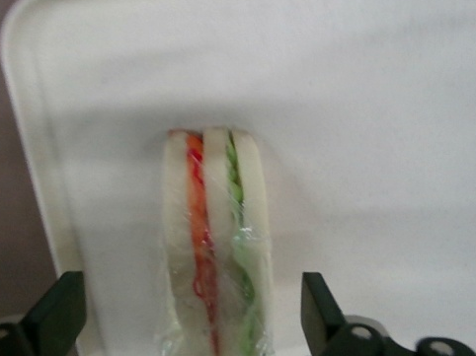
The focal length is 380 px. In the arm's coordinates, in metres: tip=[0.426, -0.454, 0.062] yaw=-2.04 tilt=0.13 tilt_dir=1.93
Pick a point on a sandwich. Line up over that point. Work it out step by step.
Sandwich: pixel (214, 250)
Spot straight below the gripper: (197, 275)
Error right in the picture: about 0.008 m
Error up in the picture: about 0.011 m
Picture right, in the arm's axes = (cos(yaw), sin(yaw)) = (cos(-2.04), sin(-2.04)) = (-0.452, -0.892)
Picture up, in the arm's axes = (-sin(yaw), cos(yaw)) = (0.892, -0.452)
Move = error right * picture right + error up * picture up = 0.008 * (-0.452, -0.892) + 0.011 * (0.892, -0.452) = (0.006, -0.012) m
Goal = tip + move = (0.426, -0.454) + (0.006, -0.012) = (0.432, -0.466) m
Length of the move = sqrt(0.006^2 + (-0.012)^2) = 0.013 m
Already lined up (within 0.02 m)? 0.013 < 0.02, so yes
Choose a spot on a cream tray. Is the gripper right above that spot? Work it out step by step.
Cream tray: pixel (400, 62)
Spot straight below the gripper: (197, 275)
Error right in the picture: about 0.097 m
Error up in the picture: about 0.088 m
Picture right, in the arm's axes = (cos(yaw), sin(yaw)) = (cos(-2.04), sin(-2.04)) = (-0.452, -0.892)
Picture up, in the arm's axes = (-sin(yaw), cos(yaw)) = (0.892, -0.452)
Move = error right * picture right + error up * picture up = 0.097 * (-0.452, -0.892) + 0.088 * (0.892, -0.452) = (0.035, -0.126) m
Goal = tip + move = (0.426, -0.454) + (0.035, -0.126) = (0.461, -0.580) m
Length of the move = sqrt(0.035^2 + (-0.126)^2) = 0.131 m
Lined up (within 0.02 m)? 0.131 >= 0.02, so no
